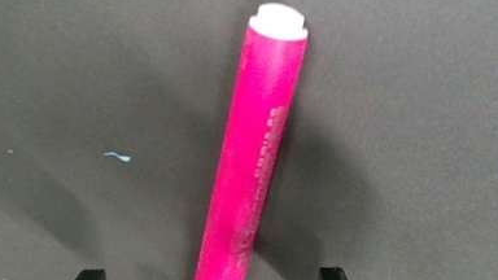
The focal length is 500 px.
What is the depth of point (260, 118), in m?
0.131
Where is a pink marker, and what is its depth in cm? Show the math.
Position in the image: (248, 183)
Edge pixels: (213, 192), (263, 204)
Apparent size = sqrt((263 - 213)**2 + (204 - 192)**2) = 51 px
True size ~ 1.5 cm
Distance = focal length * true size / apparent size = 500 * 1.5 / 51 = 14.7 cm
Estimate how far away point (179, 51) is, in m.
0.144
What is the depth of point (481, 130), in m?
0.134
